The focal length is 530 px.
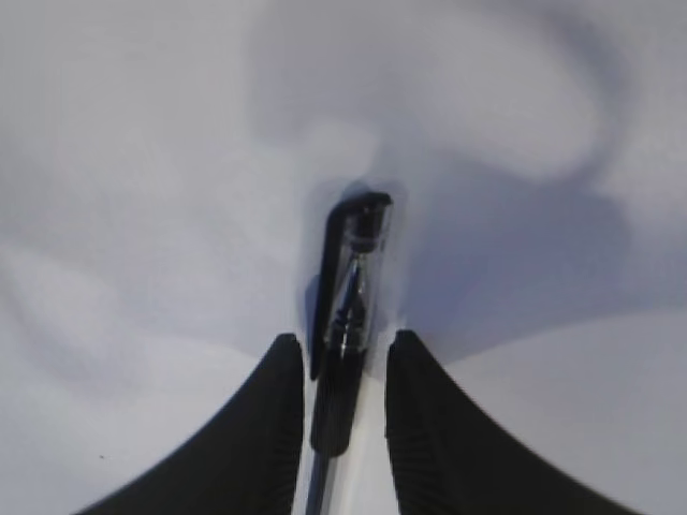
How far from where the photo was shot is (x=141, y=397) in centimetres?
14.7

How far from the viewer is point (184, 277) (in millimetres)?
128

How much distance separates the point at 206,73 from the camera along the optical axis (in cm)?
10.7

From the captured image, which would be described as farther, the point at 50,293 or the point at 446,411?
the point at 50,293

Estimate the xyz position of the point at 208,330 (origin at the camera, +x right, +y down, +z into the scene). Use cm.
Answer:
(-3.5, 2.4, 13.4)

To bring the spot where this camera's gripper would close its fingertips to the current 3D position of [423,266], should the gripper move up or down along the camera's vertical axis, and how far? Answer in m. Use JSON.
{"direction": "up", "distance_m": 0.019}

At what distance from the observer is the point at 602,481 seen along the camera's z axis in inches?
5.22

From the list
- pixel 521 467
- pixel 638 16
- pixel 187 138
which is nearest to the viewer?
pixel 521 467

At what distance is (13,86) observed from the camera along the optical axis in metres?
0.12

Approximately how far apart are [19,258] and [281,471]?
0.302ft

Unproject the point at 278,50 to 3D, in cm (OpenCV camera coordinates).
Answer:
(-1.3, -3.6, 10.3)

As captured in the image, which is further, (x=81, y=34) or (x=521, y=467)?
(x=81, y=34)

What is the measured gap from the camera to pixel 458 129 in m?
0.10

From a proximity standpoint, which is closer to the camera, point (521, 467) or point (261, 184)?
point (521, 467)

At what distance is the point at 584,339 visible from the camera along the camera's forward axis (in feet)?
0.39

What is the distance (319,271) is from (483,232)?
0.04 metres

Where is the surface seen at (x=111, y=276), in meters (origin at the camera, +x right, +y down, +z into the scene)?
(-0.058, 0.010, 0.132)

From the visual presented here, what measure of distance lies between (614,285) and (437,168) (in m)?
0.04

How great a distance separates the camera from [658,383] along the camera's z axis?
0.12 meters

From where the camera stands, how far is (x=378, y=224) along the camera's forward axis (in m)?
0.11

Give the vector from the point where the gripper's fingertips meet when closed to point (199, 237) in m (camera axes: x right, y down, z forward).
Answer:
(-0.033, -0.025, 0.002)

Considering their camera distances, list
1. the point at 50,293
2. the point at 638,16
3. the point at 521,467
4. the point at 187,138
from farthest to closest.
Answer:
the point at 50,293
the point at 187,138
the point at 638,16
the point at 521,467

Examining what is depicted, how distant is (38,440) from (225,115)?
0.404 feet

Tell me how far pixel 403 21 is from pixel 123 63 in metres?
0.06

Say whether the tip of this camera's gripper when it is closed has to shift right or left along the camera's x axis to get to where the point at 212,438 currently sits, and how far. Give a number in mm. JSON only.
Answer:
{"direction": "left", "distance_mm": 18}

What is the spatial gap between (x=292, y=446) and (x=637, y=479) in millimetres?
90

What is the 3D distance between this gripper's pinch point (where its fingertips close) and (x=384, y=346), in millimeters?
12
